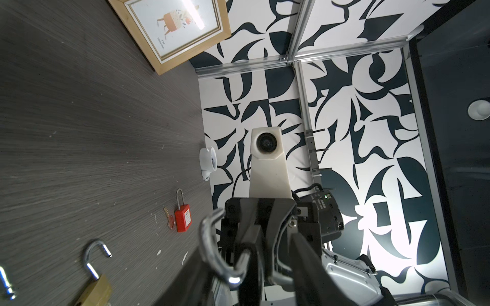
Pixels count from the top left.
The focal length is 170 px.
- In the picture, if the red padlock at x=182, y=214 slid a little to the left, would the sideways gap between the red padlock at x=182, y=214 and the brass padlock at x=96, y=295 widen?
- no
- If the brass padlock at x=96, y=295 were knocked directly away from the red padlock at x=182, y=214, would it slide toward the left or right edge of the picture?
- left
